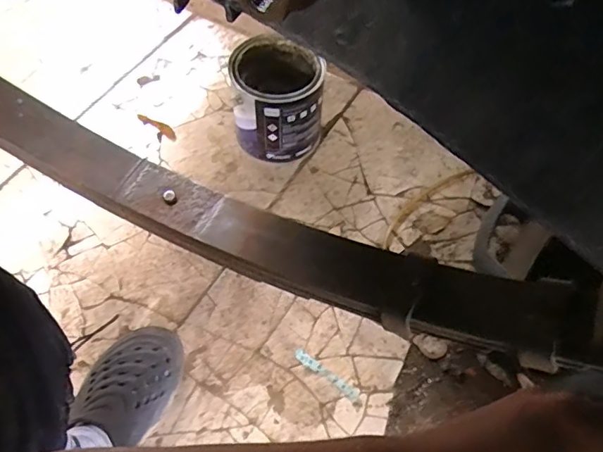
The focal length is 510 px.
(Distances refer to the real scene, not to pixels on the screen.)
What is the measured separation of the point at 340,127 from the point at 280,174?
0.145 m

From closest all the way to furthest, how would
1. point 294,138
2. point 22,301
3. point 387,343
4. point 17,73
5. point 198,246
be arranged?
point 22,301
point 198,246
point 387,343
point 294,138
point 17,73

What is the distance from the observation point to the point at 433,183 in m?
0.832

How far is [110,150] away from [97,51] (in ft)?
1.621

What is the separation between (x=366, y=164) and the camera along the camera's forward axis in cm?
85.0

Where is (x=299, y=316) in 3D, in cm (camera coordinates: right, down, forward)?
(-0.4, 13.0, 72.7)

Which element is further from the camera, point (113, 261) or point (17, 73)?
point (17, 73)

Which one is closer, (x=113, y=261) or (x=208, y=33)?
(x=113, y=261)

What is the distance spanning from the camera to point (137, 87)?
89.3 cm

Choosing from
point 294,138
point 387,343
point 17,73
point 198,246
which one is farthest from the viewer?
point 17,73

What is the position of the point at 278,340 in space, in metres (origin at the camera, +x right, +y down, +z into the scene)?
(-0.032, 0.160, 0.709)

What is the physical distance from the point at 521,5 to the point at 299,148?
61.4 centimetres

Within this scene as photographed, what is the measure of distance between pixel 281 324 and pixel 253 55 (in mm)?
412

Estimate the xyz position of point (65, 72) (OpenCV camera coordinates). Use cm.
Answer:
(-42.3, -27.5, 90.9)

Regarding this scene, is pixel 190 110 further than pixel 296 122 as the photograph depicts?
Yes

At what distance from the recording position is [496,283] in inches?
17.11

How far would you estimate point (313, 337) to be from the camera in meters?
0.714

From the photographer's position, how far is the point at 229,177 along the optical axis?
0.828 metres

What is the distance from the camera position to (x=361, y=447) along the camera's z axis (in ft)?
0.799

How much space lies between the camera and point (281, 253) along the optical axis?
19.92 inches

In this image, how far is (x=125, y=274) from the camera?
0.741 m

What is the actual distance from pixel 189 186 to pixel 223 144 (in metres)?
0.333

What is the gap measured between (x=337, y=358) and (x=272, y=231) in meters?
0.267
